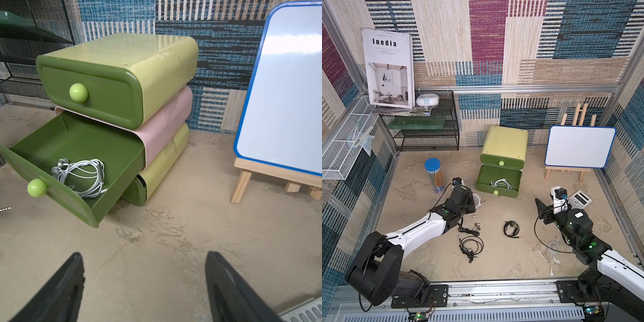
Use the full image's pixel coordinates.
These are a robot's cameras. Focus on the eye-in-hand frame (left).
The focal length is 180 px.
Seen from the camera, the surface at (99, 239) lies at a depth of 0.298 metres.
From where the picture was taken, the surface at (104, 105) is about 0.248 metres away.
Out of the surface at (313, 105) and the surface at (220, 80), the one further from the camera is the surface at (220, 80).
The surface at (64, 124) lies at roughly 0.352 metres from the camera.
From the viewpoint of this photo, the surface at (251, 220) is 0.336 metres away.
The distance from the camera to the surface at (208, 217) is 0.338 metres.
